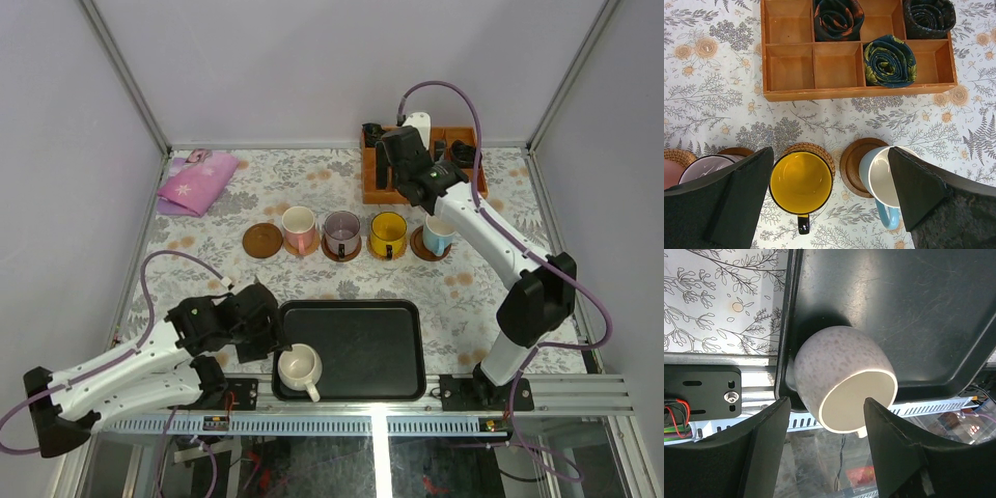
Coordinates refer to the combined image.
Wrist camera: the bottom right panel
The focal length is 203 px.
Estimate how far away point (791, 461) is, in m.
0.352
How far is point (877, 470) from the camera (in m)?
0.114
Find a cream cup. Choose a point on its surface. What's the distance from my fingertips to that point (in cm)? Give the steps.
Where the fingertips would meet: pixel (826, 401), depth: about 14.9 cm
Cream cup: pixel (842, 376), depth: about 15.7 cm
Ahead = object depth - fingertip depth = 15.7 - 14.9 = 0.8 cm
Right of the fingertips: about 1.3 cm
Down from the fingertips: about -1.9 cm
Total distance = sqrt(ahead^2 + right^2 + down^2) = sqrt(0.8^2 + 1.3^2 + (-1.9)^2) = 2.4 cm
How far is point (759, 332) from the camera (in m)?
0.201
